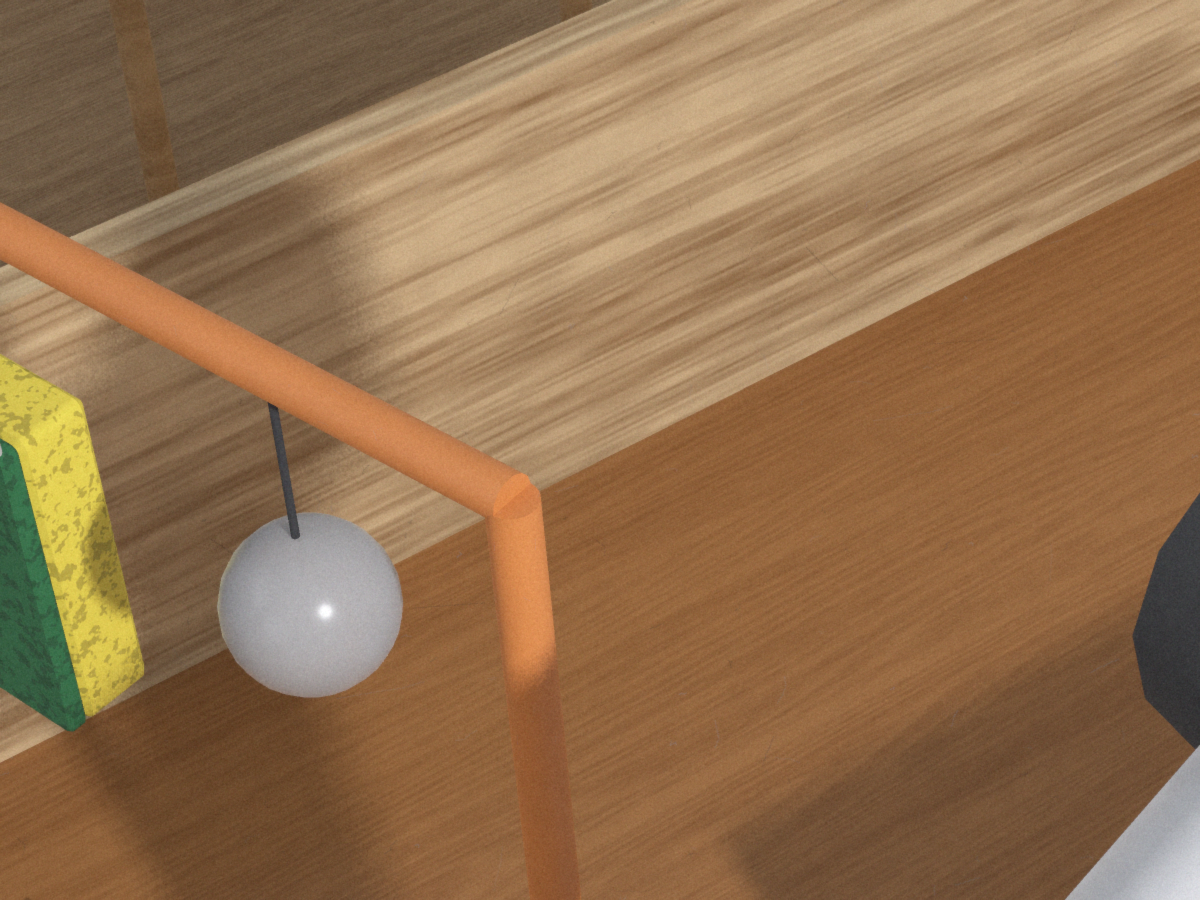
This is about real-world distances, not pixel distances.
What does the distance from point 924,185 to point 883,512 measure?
15.5 cm

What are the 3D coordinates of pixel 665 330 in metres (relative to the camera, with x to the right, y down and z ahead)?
(0.028, -0.051, 1.331)

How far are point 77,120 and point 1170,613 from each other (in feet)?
7.88

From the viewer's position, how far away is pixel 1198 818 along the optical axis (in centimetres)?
46.7

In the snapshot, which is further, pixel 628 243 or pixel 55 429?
pixel 628 243

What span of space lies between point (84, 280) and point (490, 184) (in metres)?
0.53

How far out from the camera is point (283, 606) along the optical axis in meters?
0.71

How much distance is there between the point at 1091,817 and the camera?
1.19 metres

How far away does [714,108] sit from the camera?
1.27 metres

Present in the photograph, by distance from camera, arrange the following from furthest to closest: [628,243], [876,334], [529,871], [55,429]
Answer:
[876,334] > [628,243] > [55,429] > [529,871]

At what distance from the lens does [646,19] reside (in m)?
1.23

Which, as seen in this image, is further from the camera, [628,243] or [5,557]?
[628,243]

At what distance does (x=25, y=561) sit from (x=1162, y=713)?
0.39 metres

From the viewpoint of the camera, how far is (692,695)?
124.8cm

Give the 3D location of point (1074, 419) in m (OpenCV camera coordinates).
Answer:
(0.204, -0.013, 1.354)

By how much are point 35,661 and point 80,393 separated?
1.073 feet

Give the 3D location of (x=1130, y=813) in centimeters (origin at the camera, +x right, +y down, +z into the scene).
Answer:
(20.1, 13.7, 119.0)

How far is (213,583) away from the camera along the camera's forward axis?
4.128 feet

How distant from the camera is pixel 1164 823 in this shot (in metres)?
0.47

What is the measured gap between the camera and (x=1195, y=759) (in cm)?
48.2

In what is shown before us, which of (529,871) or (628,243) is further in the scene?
(628,243)

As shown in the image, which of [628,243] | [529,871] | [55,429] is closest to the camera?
[529,871]

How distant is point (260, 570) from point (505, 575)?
0.08 metres
